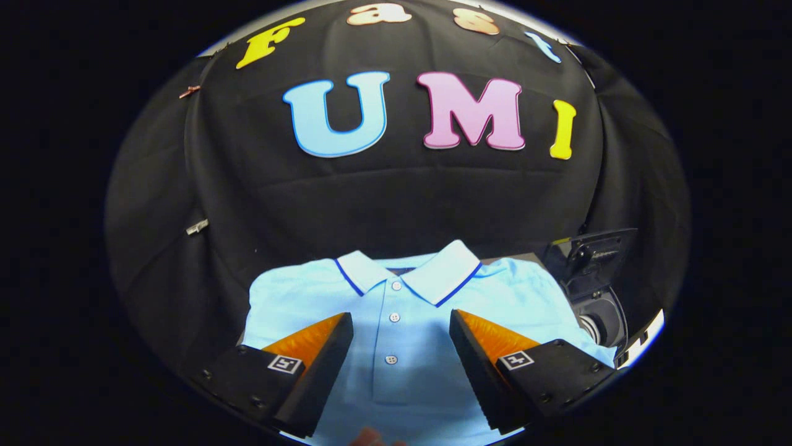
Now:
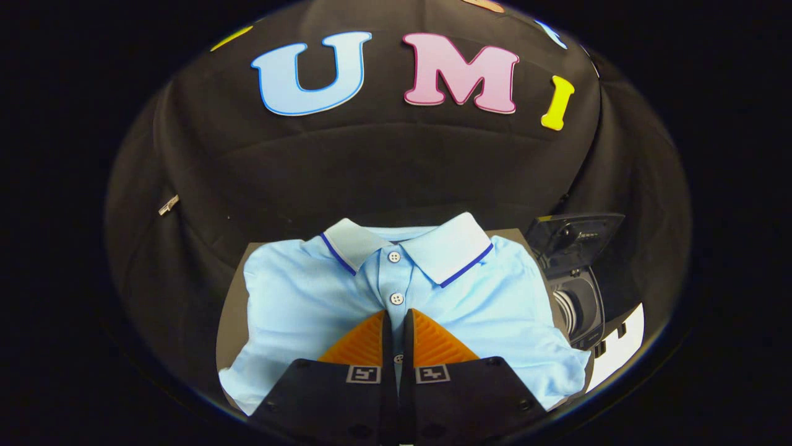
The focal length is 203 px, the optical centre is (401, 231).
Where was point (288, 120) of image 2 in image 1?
[320, 161]
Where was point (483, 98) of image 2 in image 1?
[494, 137]
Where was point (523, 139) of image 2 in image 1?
[536, 173]
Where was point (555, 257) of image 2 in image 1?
[573, 280]
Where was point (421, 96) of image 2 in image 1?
[439, 140]
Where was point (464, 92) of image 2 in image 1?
[477, 132]
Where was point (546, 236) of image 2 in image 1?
[563, 260]
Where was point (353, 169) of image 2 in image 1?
[379, 211]
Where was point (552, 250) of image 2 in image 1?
[570, 274]
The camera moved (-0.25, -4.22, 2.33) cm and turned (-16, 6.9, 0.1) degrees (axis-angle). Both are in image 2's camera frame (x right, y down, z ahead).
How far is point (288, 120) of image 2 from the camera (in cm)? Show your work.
Match in image 1: (320, 161)
Lens distortion: too large to triangulate
Depth: about 47.9 cm
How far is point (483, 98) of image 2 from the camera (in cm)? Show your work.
Match in image 1: (494, 137)
Lens distortion: too large to triangulate
Depth: about 48.0 cm
